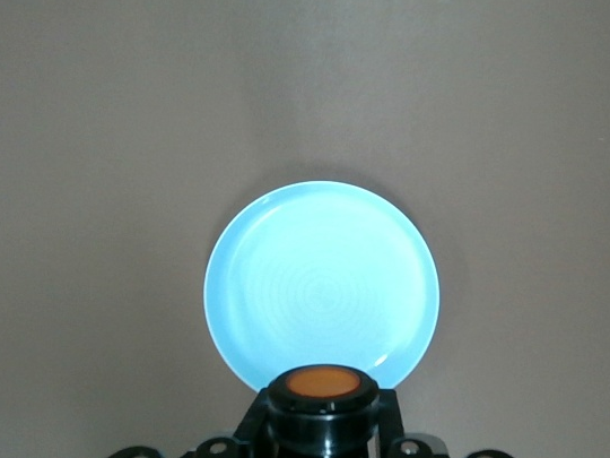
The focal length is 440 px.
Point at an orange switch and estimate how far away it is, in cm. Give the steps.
Location: (320, 391)
Endpoints: (286, 382), (360, 382)
Apparent size = 360 − 286 = 74 px
True size ≈ 2.4 cm
Distance from the camera = focal length × true size / apparent size = 440 × 2.4 / 74 = 14.3 cm
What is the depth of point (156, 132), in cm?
33.9
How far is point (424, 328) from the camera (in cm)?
35.6
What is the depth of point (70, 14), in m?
0.324
